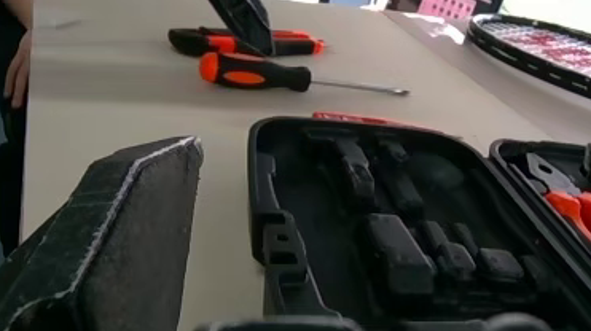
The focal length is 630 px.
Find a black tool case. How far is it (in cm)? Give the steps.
Position in the image: (384, 226)
Edge pixels: (251, 218), (582, 242)
Size in the image = sqrt((582 - 251)^2 + (242 - 218)^2) = 332 px
Physical size ≈ 15.8 cm
Distance = focal length * physical size / size in the image = 630 * 15.8 / 332 = 30.0 cm
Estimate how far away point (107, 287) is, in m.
0.063
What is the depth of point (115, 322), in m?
0.064
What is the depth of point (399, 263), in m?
0.273
